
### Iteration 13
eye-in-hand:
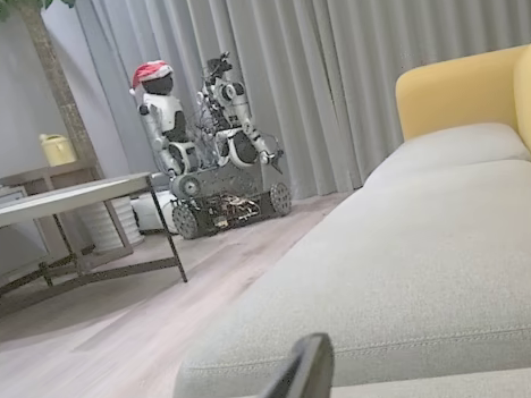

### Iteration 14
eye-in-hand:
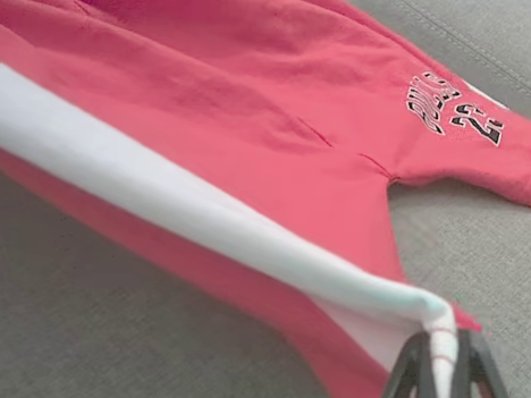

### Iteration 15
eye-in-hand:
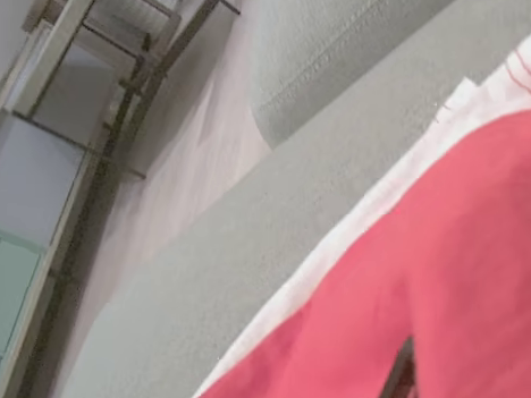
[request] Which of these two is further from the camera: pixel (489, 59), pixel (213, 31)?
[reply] pixel (213, 31)
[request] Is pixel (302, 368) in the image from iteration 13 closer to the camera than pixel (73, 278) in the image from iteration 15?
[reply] yep
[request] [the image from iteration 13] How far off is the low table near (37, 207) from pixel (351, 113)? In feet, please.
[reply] 7.2 ft
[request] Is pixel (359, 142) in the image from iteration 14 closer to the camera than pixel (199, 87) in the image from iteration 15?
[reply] yep
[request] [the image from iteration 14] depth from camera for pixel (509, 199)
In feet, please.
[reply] 0.9 ft
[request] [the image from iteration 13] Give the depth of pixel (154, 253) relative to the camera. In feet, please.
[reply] 11.2 ft
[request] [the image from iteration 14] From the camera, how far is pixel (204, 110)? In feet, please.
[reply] 0.9 ft
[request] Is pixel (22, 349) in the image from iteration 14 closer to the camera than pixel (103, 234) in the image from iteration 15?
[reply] yep
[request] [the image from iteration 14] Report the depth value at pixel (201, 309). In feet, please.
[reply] 0.7 ft
